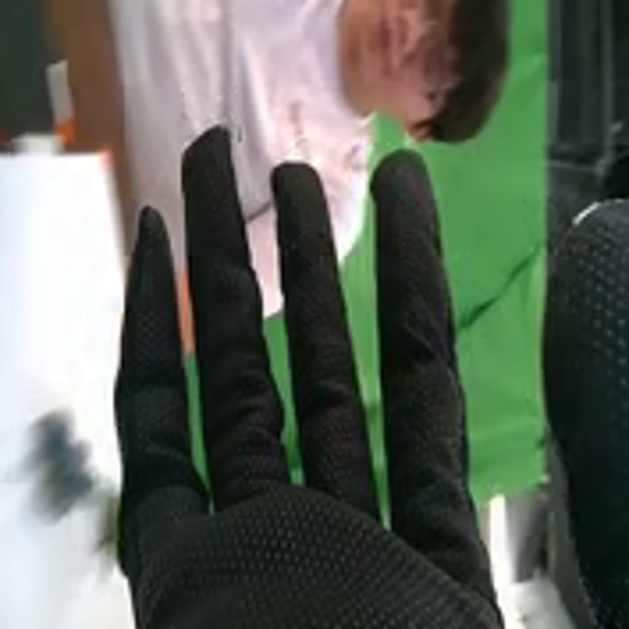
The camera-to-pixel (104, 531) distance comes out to 0.32 m.
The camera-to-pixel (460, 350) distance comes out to 1.41 m.
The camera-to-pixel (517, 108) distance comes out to 1.36 m.
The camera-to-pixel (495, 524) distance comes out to 3.19 m.
